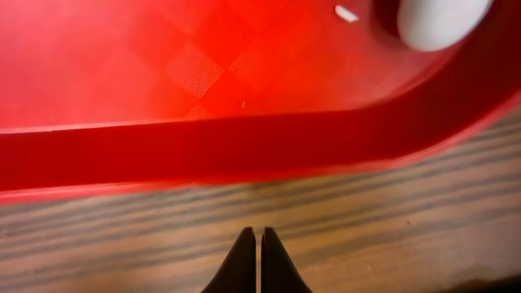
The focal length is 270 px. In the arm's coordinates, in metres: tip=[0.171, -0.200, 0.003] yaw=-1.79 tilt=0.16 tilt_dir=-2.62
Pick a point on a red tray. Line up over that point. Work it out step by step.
Red tray: at (167, 93)
Going straight down, the gripper lands at: (254, 204)
Gap right in the picture ≈ -0.026 m
Gap up in the picture ≈ 0.052 m
Picture right, in the arm's axes = (cos(yaw), sin(yaw)) = (cos(-1.79), sin(-1.79)) = (-0.217, -0.976)
Picture up, in the arm's axes = (-sin(yaw), cos(yaw)) = (0.976, -0.217)
Move = gap right × picture right + gap up × picture up = -0.026 × (-0.217, -0.976) + 0.052 × (0.976, -0.217) = (0.056, 0.014) m
Goal = tip + move = (0.171, -0.200) + (0.056, 0.014) = (0.227, -0.186) m
Length of the move = √(0.056² + 0.014²) = 0.058 m
Already lined up (within 0.02 m)? 0.058 ≥ 0.02, so no
